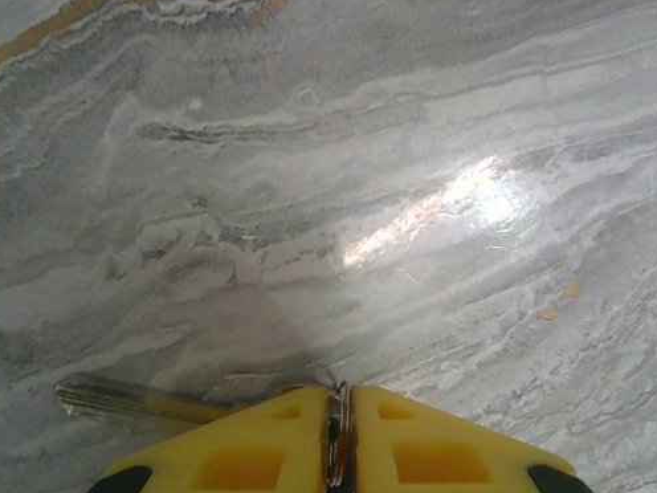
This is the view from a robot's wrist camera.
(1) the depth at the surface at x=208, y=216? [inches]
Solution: roughly 3.2 in
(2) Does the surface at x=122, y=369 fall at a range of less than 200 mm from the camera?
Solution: yes
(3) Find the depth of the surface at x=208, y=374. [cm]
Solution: roughly 9.1 cm
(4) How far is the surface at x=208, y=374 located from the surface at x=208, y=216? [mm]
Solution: roughly 28 mm
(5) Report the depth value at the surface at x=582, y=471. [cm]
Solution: roughly 13.4 cm
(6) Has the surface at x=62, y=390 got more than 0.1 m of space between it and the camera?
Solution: no
